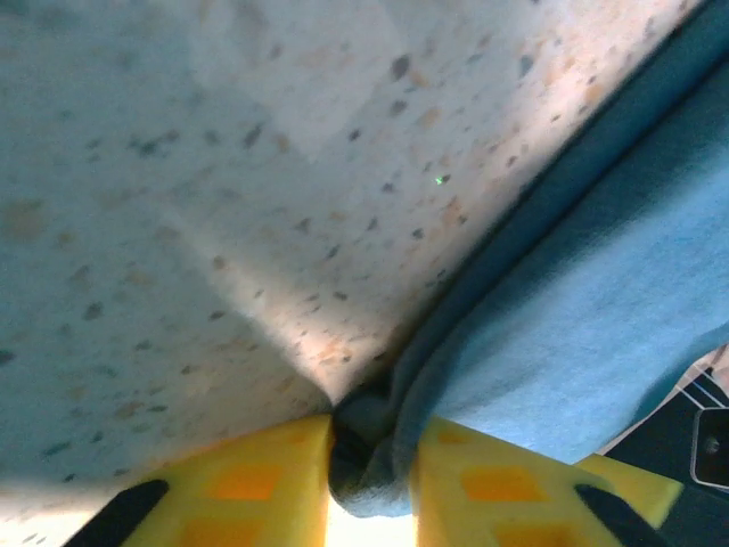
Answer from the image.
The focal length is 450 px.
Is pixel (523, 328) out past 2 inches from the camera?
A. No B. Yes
B
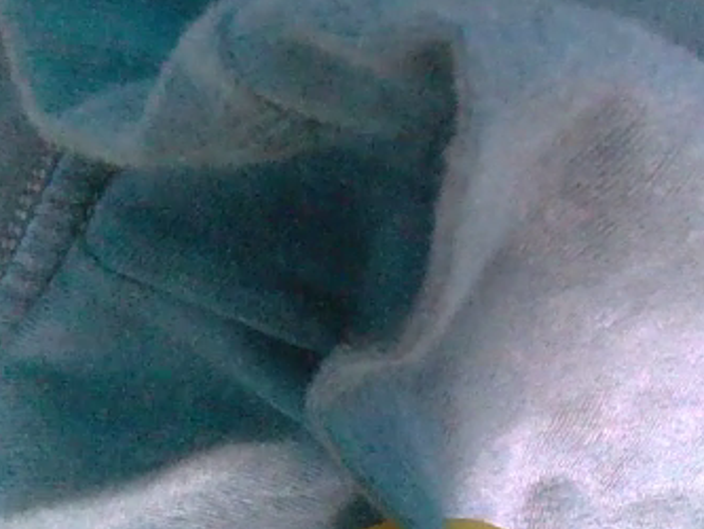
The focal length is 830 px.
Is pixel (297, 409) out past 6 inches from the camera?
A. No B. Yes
A
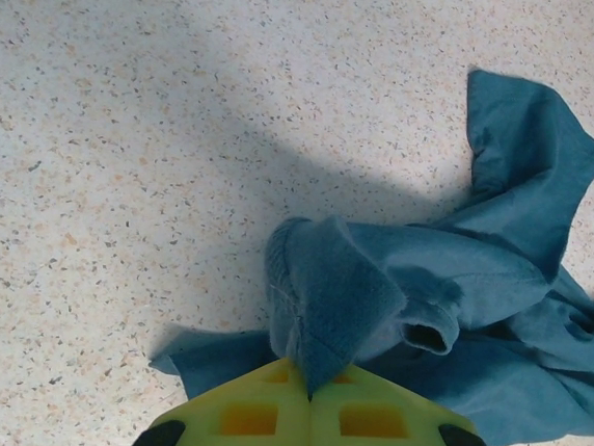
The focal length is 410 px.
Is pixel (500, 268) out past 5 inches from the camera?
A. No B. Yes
B
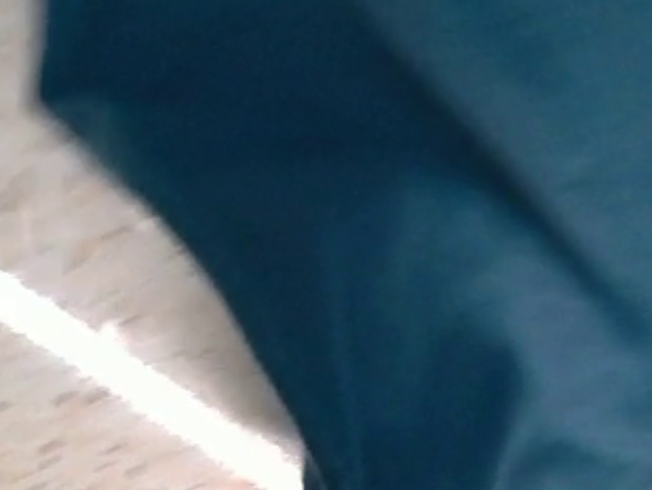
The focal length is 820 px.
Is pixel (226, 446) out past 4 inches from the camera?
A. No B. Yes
B
